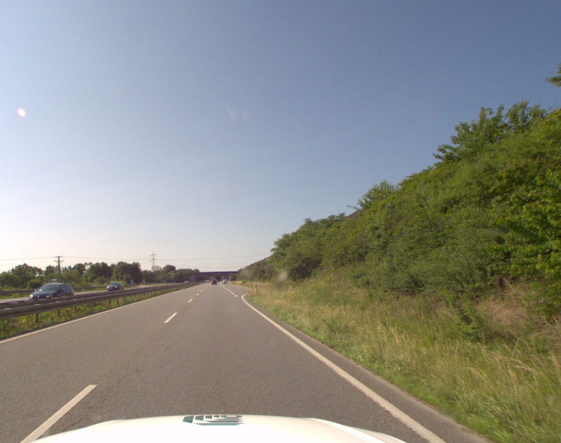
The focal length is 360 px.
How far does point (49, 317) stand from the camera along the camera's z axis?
518 inches

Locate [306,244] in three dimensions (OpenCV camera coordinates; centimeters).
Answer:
(225, 236, 3761)

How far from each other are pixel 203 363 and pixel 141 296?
28085 millimetres

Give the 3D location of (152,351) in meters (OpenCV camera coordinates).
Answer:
(-2.75, 2.75, 7.13)

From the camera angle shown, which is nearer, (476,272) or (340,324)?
(340,324)

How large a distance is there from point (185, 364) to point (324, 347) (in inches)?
130

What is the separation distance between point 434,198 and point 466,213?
7.33ft

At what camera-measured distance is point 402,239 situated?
1393 centimetres

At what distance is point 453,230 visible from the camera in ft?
40.0

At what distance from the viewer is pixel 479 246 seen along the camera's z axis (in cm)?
1059

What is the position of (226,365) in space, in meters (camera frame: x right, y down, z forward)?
(-0.95, 2.49, 6.04)

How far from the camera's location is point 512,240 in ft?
33.0

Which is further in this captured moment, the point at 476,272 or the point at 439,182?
the point at 439,182

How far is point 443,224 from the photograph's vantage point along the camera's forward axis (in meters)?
13.2

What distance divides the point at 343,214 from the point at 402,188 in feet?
72.2

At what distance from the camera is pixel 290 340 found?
8746mm

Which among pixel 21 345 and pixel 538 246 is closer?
pixel 21 345

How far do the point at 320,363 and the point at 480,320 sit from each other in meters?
4.33

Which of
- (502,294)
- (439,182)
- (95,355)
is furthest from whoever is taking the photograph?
(439,182)

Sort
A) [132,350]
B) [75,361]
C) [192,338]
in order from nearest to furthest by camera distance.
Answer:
[75,361] → [132,350] → [192,338]

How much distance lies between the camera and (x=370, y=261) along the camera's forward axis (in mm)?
18612

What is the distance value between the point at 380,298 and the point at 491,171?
527 cm

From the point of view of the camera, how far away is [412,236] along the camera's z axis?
13680mm
